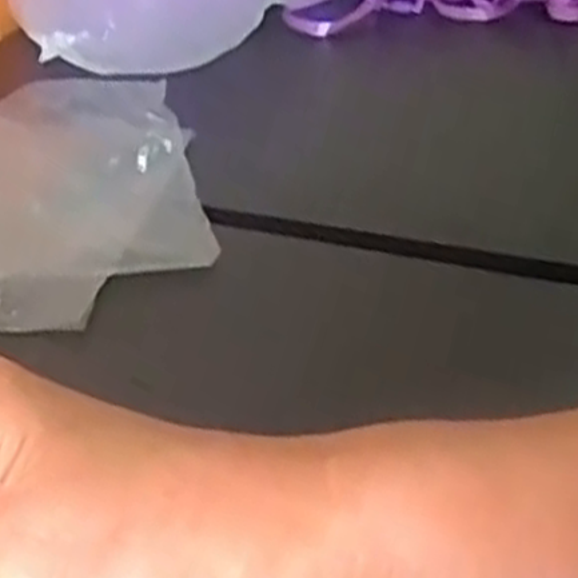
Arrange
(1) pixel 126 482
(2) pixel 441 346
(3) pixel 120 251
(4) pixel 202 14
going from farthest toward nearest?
1. (4) pixel 202 14
2. (2) pixel 441 346
3. (3) pixel 120 251
4. (1) pixel 126 482

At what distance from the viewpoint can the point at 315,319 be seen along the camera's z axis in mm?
585

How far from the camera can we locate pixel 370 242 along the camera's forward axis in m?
0.533

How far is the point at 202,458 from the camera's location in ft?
0.794

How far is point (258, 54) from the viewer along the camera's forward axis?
0.757 meters

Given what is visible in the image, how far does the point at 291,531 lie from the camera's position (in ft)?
0.792

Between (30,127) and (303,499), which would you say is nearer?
(303,499)

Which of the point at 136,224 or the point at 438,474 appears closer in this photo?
the point at 438,474

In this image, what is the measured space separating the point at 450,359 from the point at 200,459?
35.4cm

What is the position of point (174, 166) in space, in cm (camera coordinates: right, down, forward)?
(-6.4, -6.8, 59.8)

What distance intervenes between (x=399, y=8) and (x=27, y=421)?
63.4 cm

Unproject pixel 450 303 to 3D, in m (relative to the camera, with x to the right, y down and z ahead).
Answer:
(0.083, 0.008, 0.548)

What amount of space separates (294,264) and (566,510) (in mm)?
295

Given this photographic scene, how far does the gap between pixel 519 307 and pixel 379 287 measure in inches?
2.89

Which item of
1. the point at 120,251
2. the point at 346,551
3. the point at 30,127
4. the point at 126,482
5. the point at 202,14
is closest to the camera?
the point at 126,482

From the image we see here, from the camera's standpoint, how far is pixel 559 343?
547 millimetres

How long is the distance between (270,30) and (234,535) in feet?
1.908

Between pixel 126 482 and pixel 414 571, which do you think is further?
pixel 414 571

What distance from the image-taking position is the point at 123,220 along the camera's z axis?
54.7 cm

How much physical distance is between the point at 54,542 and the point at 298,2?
62.9 cm

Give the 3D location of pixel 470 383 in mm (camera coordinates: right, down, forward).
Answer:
(100, 52, 587)

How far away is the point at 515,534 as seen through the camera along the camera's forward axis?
278mm

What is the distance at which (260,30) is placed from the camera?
0.746m
